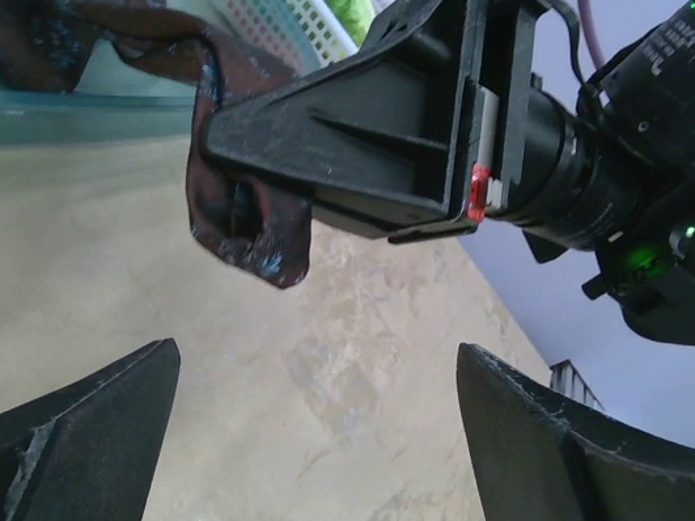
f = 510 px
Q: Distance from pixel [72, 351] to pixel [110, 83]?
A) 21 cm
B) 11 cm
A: A
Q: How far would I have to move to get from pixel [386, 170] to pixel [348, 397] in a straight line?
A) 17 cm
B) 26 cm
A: B
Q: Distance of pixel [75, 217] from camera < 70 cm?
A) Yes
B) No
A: A
